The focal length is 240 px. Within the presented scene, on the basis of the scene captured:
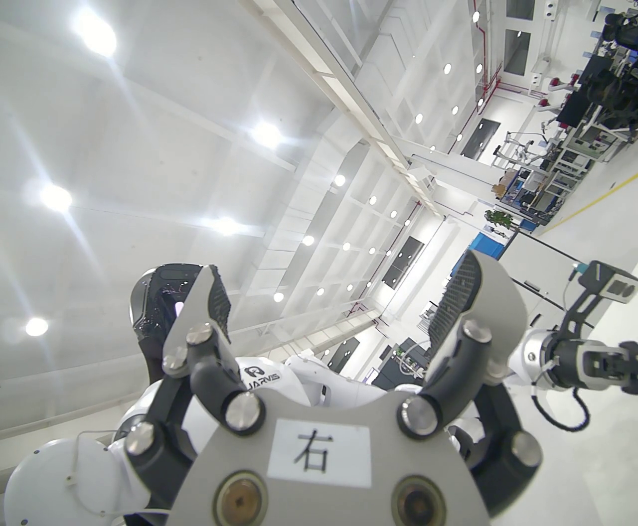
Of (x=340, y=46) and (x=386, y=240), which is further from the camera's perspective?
(x=386, y=240)

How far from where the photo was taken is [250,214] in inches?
163.13

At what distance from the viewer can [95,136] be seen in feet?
7.600

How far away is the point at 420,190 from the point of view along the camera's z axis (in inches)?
250.41

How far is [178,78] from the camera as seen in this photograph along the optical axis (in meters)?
2.617

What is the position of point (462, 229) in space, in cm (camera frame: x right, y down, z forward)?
(382.8, -55.8, 666.3)

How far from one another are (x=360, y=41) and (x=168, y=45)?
320.1cm

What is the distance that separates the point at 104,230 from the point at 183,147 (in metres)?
1.442

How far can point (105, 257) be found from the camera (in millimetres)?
2894

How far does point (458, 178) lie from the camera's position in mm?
5449

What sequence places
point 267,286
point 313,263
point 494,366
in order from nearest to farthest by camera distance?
point 494,366, point 267,286, point 313,263

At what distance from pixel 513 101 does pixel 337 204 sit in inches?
238.44

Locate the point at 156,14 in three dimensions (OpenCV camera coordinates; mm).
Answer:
(-1789, -2455, 2203)

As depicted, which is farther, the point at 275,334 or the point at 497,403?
the point at 275,334

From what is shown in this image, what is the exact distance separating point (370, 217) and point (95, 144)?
17.950 feet

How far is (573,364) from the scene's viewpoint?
10.12 inches

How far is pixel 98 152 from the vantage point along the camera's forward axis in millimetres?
2398

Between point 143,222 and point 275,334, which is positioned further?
point 275,334

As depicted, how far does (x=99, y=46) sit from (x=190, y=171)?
4.989ft

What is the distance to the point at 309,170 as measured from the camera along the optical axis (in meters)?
4.305

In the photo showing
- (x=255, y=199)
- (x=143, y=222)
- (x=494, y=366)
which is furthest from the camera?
(x=255, y=199)

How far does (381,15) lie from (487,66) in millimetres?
4449

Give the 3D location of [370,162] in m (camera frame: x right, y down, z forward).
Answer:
(1.028, -1.993, 5.415)
